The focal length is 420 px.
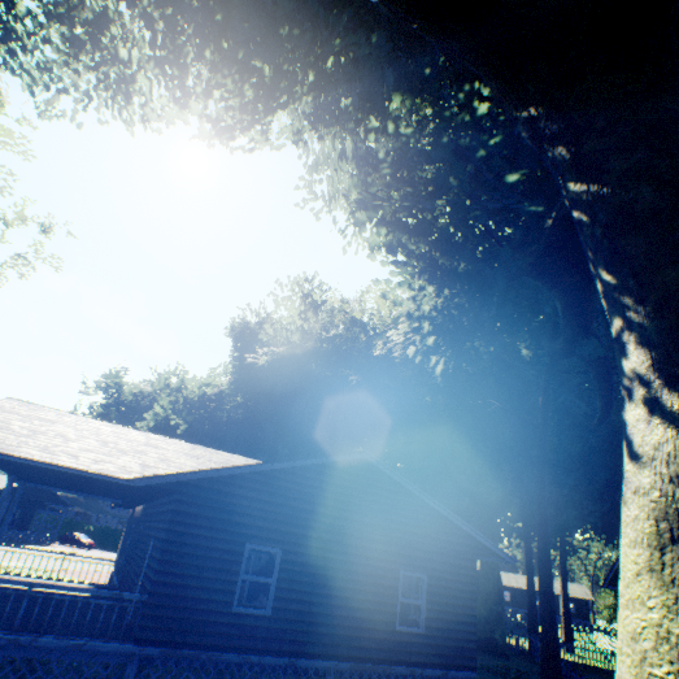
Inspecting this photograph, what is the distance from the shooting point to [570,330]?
50.4 ft

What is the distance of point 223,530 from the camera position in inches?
409

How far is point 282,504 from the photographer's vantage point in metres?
11.4

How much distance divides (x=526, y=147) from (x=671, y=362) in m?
9.96

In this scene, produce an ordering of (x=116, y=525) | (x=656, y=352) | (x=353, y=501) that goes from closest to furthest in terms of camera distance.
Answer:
(x=656, y=352) → (x=353, y=501) → (x=116, y=525)

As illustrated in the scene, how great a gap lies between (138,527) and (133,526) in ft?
11.9

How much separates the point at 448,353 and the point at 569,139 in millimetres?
7260

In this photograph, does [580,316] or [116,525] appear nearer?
[580,316]

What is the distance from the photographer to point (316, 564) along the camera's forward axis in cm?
1123

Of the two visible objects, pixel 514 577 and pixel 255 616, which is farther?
pixel 514 577

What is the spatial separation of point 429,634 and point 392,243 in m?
14.0

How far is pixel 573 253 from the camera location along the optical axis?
46.3ft

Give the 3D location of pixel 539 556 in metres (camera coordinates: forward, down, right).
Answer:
(15.85, 8.43, 7.65)

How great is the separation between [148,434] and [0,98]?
1485 centimetres

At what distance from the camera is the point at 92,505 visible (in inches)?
2819

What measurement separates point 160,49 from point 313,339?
63.5 feet

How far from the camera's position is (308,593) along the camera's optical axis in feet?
35.5

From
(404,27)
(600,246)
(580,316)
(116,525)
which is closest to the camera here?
(600,246)

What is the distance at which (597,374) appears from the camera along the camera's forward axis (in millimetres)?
15509

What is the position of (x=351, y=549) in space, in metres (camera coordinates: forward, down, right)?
(11.88, 6.27, 0.31)

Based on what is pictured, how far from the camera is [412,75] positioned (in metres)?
17.9

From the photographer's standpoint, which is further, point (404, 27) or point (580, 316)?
point (580, 316)

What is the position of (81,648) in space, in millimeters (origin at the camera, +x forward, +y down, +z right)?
(8176, 6683, -5590)
